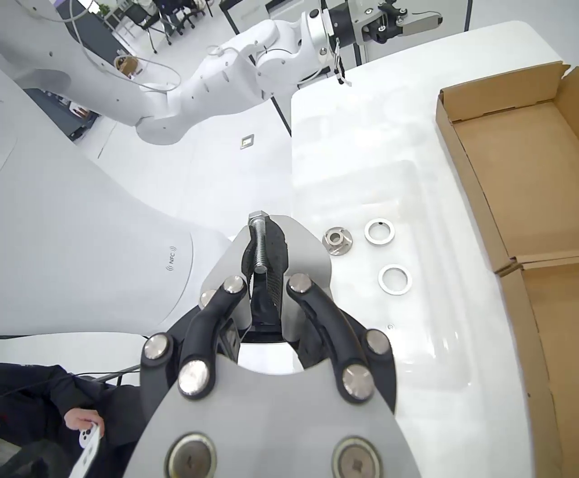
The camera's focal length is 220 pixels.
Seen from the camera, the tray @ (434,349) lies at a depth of 30 centimeters.
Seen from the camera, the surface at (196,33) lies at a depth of 272 centimeters.
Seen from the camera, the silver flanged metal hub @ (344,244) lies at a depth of 39 centimeters.
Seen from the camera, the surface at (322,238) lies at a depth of 43 centimeters.
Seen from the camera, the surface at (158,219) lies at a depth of 35 centimeters.
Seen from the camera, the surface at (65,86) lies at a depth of 31 centimeters.
